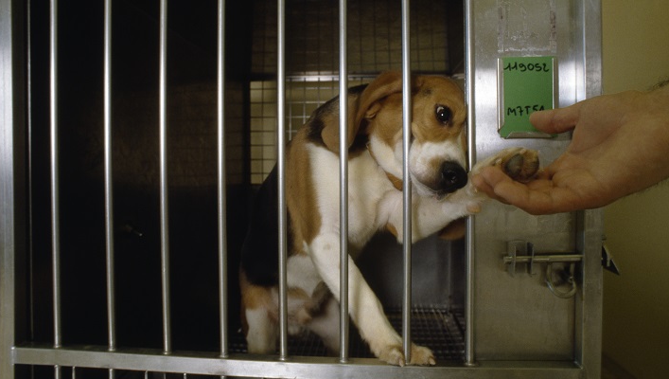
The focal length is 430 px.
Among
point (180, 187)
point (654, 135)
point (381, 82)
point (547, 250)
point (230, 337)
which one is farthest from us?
point (230, 337)

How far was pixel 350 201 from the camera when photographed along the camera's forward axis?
108 centimetres

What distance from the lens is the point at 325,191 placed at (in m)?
1.06

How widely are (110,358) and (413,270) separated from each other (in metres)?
1.08

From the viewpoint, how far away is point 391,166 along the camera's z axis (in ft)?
3.54

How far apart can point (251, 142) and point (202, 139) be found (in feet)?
0.87

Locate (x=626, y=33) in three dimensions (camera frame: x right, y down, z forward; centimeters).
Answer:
(104, -55, 151)

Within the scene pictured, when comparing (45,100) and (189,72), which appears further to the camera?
(189,72)

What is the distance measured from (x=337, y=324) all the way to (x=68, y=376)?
0.74m

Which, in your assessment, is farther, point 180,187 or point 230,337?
point 230,337

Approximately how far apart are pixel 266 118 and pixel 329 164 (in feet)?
2.32

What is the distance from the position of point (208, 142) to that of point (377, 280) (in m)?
0.80

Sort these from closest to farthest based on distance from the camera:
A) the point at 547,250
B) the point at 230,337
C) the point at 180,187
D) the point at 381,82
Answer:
the point at 547,250 < the point at 381,82 < the point at 180,187 < the point at 230,337

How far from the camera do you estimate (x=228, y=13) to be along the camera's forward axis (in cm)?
141

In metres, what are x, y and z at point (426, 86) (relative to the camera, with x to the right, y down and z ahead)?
(0.23, -0.26, 1.08)

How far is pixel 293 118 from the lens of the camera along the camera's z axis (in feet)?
5.43

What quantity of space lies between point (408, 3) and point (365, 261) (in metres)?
1.03

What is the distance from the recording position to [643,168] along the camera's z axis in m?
0.67

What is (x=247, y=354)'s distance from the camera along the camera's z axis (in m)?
0.88

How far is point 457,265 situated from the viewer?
1.54 meters

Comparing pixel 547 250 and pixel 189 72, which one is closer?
pixel 547 250

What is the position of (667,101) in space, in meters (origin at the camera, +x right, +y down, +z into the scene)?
(0.53, -0.14, 0.68)

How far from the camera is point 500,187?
672 mm
